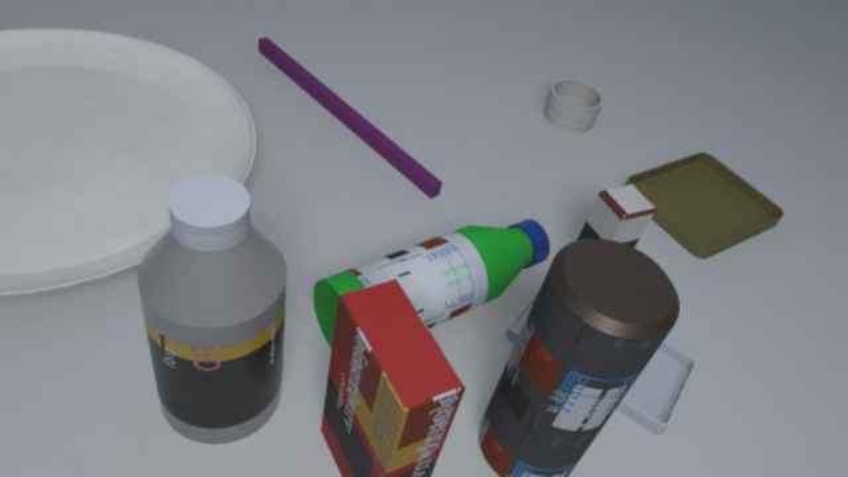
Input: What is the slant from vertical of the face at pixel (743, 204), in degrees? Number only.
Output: 89
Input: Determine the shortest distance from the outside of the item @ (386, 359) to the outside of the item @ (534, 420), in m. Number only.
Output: 0.044
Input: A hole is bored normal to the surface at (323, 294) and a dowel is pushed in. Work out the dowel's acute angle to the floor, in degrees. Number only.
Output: 0
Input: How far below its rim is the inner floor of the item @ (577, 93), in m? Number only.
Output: 0.024
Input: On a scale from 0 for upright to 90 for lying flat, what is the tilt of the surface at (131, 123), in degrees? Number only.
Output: 90
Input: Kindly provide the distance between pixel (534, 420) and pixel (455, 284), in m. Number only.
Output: 0.101
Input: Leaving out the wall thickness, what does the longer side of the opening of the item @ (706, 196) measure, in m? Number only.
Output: 0.104
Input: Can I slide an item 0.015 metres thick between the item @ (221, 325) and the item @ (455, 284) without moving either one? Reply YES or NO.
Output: YES
